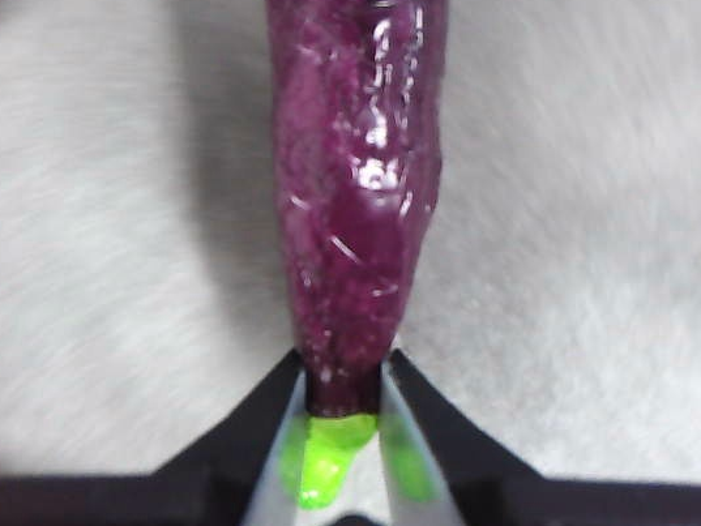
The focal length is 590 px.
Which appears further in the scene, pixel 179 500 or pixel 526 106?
pixel 526 106

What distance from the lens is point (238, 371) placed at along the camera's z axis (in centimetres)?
15.9

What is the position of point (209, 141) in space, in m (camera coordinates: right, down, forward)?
(-0.038, -0.033, 0.159)

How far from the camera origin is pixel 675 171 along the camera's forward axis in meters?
0.142

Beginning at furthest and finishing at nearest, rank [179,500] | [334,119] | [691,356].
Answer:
1. [691,356]
2. [334,119]
3. [179,500]

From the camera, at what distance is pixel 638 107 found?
14.3 cm

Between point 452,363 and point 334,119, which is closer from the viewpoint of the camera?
point 334,119

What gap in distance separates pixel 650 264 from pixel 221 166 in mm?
112

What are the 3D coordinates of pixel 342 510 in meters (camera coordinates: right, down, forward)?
(-0.002, 0.065, 0.156)

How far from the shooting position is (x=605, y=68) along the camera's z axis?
0.471 feet

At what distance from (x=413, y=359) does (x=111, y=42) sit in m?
0.119

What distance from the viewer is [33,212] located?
166 mm

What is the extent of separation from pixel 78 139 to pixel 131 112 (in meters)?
0.017

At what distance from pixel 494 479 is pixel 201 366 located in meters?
0.100

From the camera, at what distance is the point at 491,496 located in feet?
0.249

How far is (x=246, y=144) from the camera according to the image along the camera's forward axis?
0.516 ft

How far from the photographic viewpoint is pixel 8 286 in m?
0.168

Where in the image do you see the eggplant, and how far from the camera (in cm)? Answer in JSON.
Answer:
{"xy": [362, 174], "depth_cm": 10.2}
